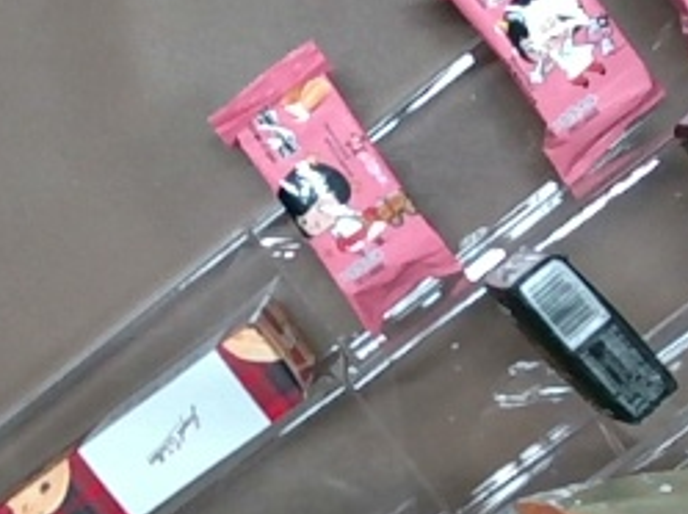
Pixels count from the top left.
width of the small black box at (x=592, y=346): 3 centimeters
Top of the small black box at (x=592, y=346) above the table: 14 centimeters
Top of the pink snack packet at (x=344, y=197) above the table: 7 centimeters
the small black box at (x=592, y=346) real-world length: 8 centimeters
